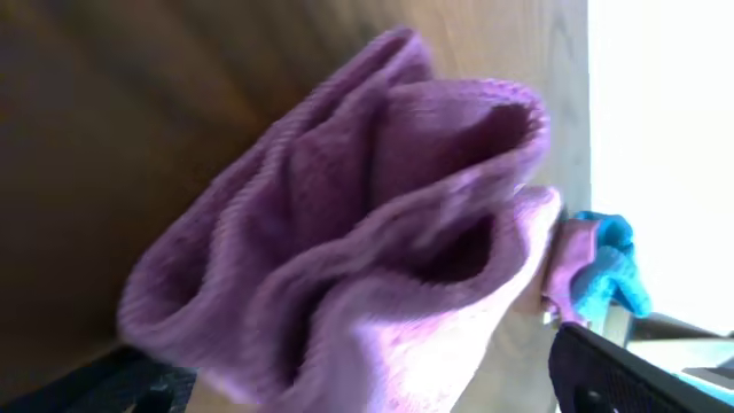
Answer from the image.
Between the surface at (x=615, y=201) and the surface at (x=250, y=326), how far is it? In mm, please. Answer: 810 mm
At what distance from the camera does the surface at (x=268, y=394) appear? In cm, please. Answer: 7.0 cm
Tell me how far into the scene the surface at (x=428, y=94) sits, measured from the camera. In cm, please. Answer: 8.4 cm
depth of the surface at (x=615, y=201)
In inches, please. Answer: 28.0 in
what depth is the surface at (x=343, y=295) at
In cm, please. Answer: 7.6 cm
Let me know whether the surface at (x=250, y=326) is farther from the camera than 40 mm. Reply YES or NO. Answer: YES
